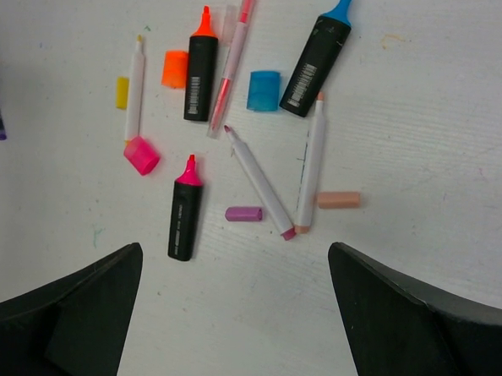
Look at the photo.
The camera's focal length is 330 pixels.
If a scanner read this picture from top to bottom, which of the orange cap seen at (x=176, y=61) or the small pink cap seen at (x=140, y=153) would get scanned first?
the orange cap
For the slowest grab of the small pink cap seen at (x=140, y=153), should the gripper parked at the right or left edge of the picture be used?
right
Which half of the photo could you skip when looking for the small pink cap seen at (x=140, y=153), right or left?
right
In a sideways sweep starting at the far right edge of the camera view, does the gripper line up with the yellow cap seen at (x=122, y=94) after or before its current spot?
after
